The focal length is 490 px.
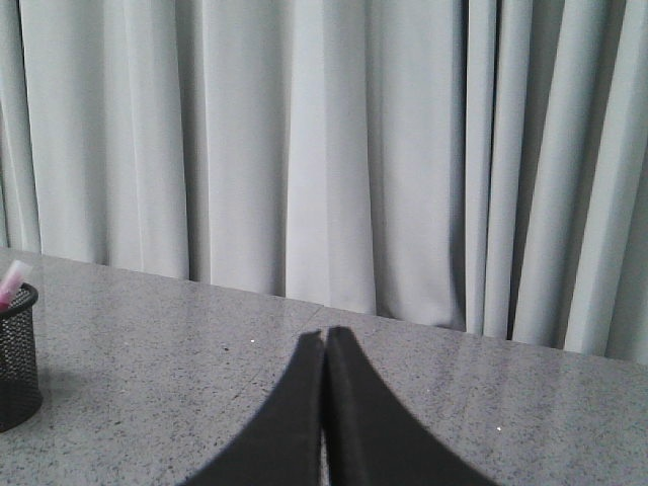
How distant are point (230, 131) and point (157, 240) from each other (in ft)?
0.672

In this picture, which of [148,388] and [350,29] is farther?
[350,29]

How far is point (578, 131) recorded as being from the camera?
55.3 cm

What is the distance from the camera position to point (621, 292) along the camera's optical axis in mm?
592

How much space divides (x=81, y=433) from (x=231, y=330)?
215 mm

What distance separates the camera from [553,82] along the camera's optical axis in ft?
1.805

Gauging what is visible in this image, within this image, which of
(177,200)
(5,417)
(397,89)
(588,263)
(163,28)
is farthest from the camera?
(177,200)

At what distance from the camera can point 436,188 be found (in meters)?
0.625

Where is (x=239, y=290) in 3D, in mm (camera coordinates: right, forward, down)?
(-126, 708, 82)

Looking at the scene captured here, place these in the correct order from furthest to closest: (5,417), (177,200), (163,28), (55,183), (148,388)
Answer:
(55,183), (177,200), (163,28), (148,388), (5,417)

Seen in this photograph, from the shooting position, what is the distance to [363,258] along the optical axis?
65.7 cm

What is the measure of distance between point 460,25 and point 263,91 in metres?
0.257

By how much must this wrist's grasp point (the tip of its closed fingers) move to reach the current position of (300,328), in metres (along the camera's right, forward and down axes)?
(-0.034, 0.479, 0.084)

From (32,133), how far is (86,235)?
174 millimetres

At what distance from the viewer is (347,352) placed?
9.8 centimetres

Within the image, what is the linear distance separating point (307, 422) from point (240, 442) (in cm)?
1.0

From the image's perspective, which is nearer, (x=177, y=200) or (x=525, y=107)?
(x=525, y=107)

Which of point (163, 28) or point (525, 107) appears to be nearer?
point (525, 107)

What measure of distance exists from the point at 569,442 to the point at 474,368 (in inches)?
5.00

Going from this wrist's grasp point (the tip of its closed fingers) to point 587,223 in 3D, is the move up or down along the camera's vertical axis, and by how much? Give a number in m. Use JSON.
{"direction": "up", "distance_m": 0.042}

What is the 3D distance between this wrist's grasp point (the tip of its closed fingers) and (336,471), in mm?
41

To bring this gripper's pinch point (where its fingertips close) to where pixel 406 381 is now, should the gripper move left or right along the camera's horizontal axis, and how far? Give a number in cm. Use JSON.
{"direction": "right", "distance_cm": 7.7}

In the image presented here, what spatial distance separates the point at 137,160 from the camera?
2.322 feet

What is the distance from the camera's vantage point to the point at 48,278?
70.0 centimetres

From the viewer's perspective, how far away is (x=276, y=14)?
0.641 meters

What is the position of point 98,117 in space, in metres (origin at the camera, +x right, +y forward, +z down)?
(-0.351, 0.766, -0.175)

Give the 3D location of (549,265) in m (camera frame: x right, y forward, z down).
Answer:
(0.260, 0.585, 0.039)
